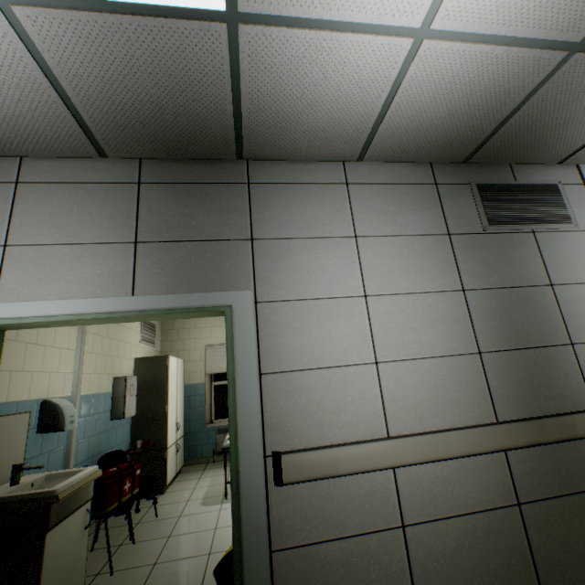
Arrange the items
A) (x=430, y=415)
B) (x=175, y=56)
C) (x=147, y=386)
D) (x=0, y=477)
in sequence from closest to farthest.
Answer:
(x=175, y=56) < (x=430, y=415) < (x=0, y=477) < (x=147, y=386)

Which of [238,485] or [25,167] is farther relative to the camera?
[25,167]

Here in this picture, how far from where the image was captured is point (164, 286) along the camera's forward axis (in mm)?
2010

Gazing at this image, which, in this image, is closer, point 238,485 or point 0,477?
point 238,485

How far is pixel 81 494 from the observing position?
2369 mm

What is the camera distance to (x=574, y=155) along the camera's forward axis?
271cm

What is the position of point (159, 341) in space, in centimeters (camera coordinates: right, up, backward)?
(-298, -109, -655)

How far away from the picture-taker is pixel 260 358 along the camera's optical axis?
196 cm

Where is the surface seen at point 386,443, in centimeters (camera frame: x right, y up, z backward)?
(60, -97, -187)

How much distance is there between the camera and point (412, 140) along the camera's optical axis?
7.63 ft

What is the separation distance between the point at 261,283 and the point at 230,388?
73 cm

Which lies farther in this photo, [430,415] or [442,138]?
[442,138]

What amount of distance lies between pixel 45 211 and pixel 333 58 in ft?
7.02

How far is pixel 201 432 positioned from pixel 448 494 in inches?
218

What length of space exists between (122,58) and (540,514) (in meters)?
3.72

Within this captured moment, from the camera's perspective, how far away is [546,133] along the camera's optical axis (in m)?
2.39

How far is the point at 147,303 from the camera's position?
1935 millimetres

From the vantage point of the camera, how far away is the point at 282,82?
176cm

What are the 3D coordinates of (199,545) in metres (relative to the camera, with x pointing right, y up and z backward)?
(-0.96, -2.60, -3.01)

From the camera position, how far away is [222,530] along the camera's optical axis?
10.7ft

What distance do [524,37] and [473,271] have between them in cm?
147

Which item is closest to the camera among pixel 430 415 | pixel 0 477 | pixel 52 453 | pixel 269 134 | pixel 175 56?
pixel 175 56

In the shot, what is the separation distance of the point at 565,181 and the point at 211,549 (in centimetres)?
497
